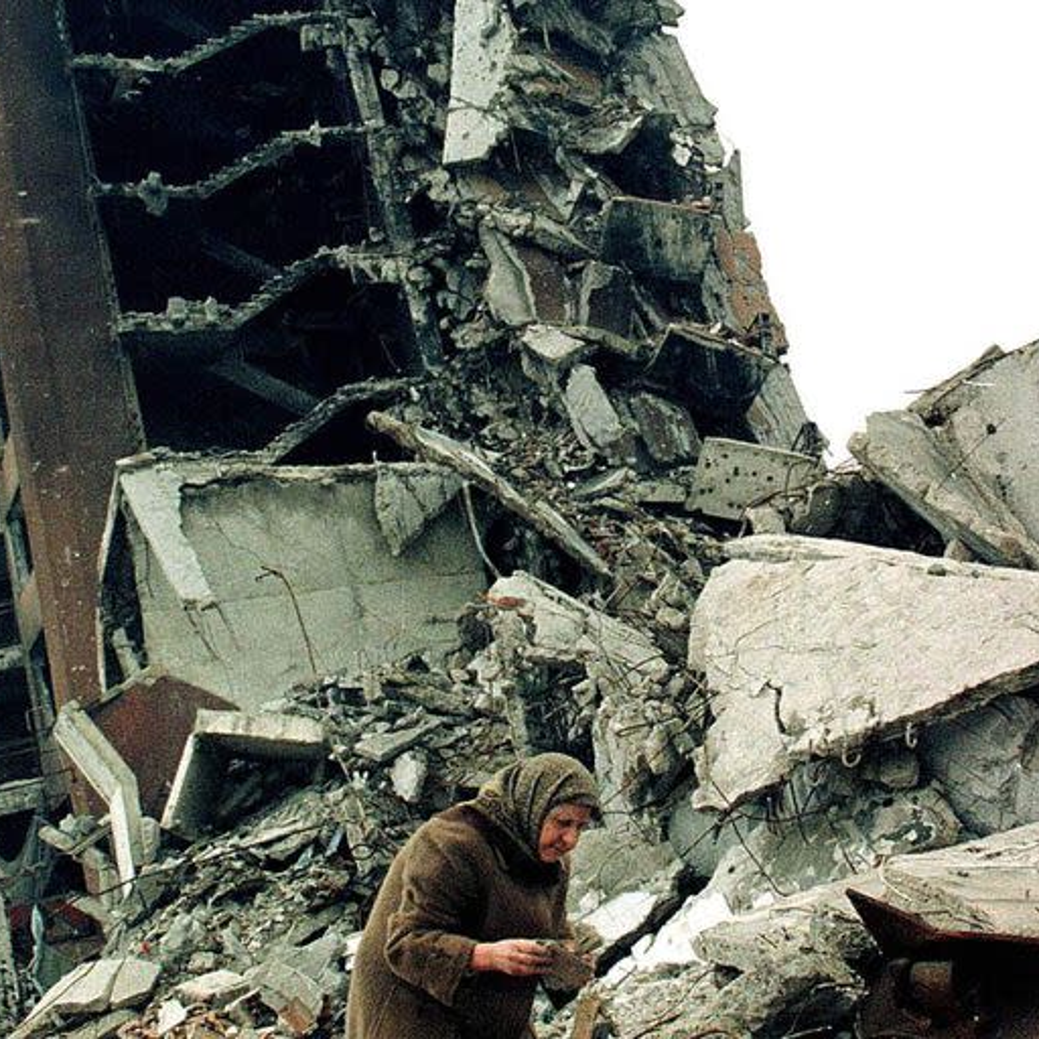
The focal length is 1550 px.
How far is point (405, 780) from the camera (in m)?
11.023
